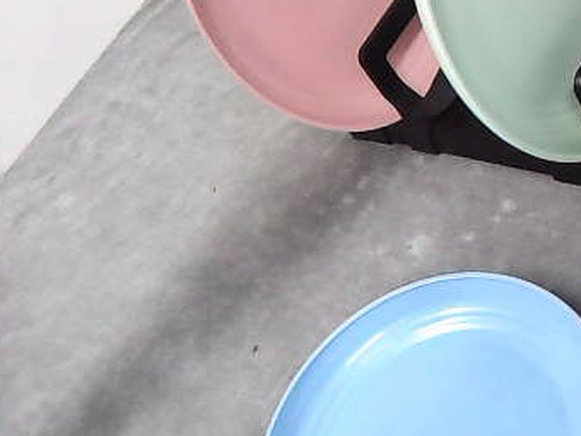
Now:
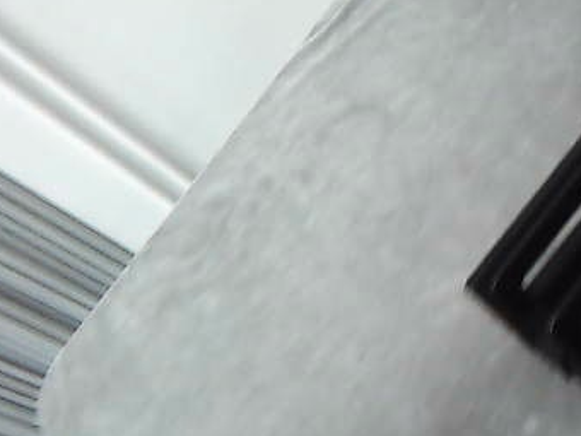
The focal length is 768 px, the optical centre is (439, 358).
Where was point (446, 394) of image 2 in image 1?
[291, 188]
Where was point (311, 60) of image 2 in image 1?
[150, 14]
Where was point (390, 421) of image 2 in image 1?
[244, 222]
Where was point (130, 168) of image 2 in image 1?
out of view
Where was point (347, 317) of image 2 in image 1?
[199, 168]
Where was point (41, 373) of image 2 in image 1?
out of view
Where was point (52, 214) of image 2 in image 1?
out of view
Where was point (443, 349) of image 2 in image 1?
[285, 161]
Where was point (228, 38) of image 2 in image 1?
[63, 78]
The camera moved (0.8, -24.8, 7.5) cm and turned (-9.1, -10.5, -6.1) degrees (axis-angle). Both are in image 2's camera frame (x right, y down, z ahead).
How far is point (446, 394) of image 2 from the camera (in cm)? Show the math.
In image 1: (291, 188)
Lens distortion: small
With the camera's turn undone = (291, 188) rotated by (9.1, 10.5, 6.1) degrees = (456, 50)
Parallax in y = 50 - 394 = -344 px
Pixels from centre = 50 - 358 = -308 px
Depth = (focal length × move down - pixels from centre × move ahead) / parallax = (768 × (-24.8) - (-308) × 7.5) / (-344) = (-19046.4 - (-2310)) / (-344) = -16736.4 / (-344) = 48.7 cm
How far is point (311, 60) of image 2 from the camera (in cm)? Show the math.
In image 1: (150, 14)
Lens distortion: small
With the camera's turn undone = (150, 14) rotated by (9.1, 10.5, 6.1) degrees = (329, -147)
Parallax in y = -147 - 60 = -207 px
Pixels from centre = -147 - 358 = -505 px
Depth = (focal length × move down - pixels from centre × move ahead) / parallax = (768 × (-24.8) - (-505) × 7.5) / (-207) = (-19046.4 - (-3787.5)) / (-207) = -15258.9 / (-207) = 73.7 cm
